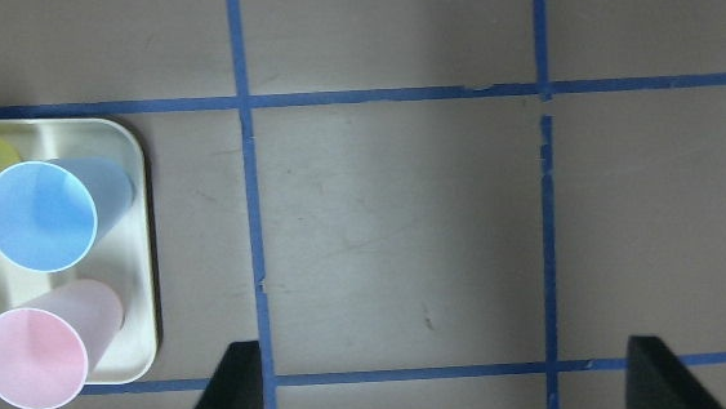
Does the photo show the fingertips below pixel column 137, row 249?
Yes.
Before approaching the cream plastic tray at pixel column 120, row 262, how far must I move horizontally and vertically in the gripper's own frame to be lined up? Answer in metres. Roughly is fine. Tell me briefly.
Move 0.24 m to the left and 0.08 m down.
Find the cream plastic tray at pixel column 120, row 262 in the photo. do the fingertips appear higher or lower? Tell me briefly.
In the photo, the fingertips appear lower than the cream plastic tray at pixel column 120, row 262.
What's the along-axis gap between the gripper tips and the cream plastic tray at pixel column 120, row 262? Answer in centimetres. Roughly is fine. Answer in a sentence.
Counting only the direction the gripper points, the cream plastic tray at pixel column 120, row 262 is ahead of the jaw tips by 32 cm.
